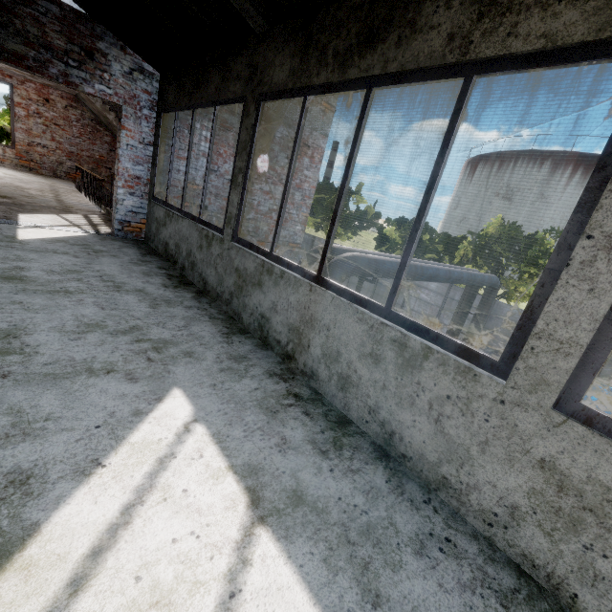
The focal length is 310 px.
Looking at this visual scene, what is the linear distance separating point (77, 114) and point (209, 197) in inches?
413

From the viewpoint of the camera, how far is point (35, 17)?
13.7 ft

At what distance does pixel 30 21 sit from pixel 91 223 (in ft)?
10.2

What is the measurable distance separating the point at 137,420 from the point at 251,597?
1.10 m

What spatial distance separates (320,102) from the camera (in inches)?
292

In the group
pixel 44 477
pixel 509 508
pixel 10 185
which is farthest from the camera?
pixel 10 185

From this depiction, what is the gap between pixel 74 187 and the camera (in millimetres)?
10961

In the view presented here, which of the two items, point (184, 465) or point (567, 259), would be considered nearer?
point (567, 259)

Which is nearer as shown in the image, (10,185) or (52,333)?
(52,333)

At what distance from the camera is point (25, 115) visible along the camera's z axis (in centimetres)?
1138

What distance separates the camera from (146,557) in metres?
1.17

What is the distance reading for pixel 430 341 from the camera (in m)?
1.86

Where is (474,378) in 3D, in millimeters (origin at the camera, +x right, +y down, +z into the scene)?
(917, 392, 1662)

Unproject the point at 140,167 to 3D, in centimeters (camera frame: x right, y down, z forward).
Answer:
(-304, -253, 560)

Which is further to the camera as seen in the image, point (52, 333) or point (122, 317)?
point (122, 317)

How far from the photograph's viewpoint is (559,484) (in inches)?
55.3

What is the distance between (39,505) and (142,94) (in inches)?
243

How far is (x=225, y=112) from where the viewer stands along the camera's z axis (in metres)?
6.15

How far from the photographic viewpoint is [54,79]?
4.51 meters

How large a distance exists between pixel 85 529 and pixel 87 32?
252 inches

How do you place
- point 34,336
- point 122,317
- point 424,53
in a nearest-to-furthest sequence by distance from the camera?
point 424,53
point 34,336
point 122,317

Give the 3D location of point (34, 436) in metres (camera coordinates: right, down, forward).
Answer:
(-1.35, 0.65, 1.52)

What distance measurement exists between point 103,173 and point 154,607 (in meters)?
16.5
